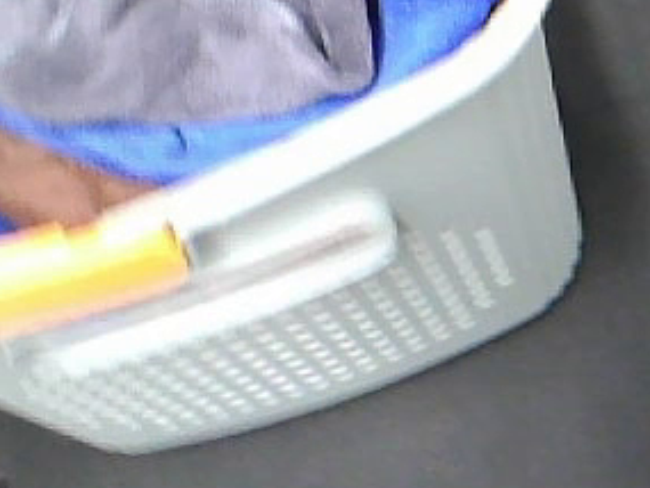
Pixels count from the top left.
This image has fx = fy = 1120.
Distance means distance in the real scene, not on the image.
Say how far the point at (409,452) is from the point at (395,340). Round it. Tell me briefly.
0.06 metres

The point at (245,142) from the point at (359,233), distance? Round it. Tell me briefly.
Just about 0.12 metres.

depth from camera for the point at (619,486)
Round it. Answer in a sentence.
I'd say 0.41 metres.

please estimate depth for the point at (612,425)
Round it. Tell me briefly.
Close to 0.42 metres.

Which is further into the scene, the point at (322,215) or the point at (395,340)? Answer in a sentence.
I'd go with the point at (395,340).

For this image, determine the depth of the point at (359,233). Round it. Tell me briefly.
0.35 metres.

From the point at (322,215), how far is the point at (612,425)? Round it. Tell me briefly.
Estimated: 0.17 metres.

What is the distance between the camera and the point at (245,142)? Round it. Tell me briefly.
0.46 metres or so.

